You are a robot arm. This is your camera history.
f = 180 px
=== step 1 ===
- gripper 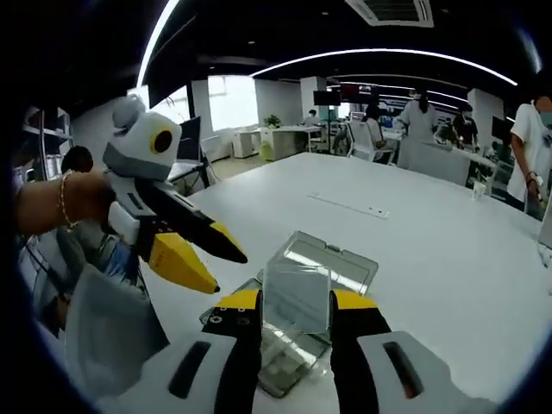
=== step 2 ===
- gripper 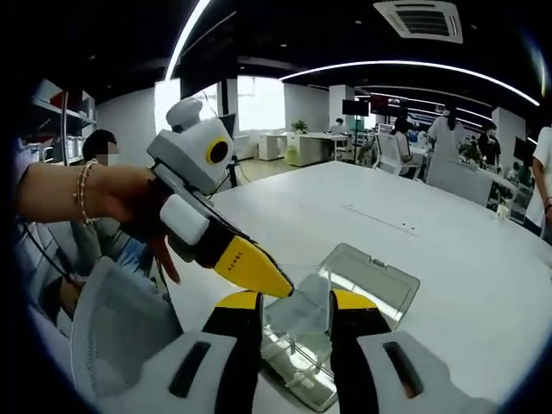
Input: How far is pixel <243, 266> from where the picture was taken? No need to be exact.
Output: 104 mm, roughly.
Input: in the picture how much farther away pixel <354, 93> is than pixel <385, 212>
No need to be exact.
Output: Just about 4641 mm.
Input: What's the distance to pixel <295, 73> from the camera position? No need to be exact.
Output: Depth: 4236 mm.
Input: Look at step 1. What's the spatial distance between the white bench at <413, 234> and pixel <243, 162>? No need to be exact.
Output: Looks like 4279 mm.
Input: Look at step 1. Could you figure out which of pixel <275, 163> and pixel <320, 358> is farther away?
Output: Pixel <275, 163> is further.
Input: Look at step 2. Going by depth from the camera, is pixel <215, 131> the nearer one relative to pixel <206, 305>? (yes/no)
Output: yes
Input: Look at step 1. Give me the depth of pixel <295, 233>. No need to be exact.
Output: It's roughly 338 mm from the lens.
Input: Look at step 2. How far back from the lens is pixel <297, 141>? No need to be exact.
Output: Looks like 3848 mm.
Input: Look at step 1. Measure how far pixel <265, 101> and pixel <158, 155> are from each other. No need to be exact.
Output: That's roughly 6015 mm.
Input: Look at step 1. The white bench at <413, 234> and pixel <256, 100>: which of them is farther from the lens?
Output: Pixel <256, 100> sits farther back.
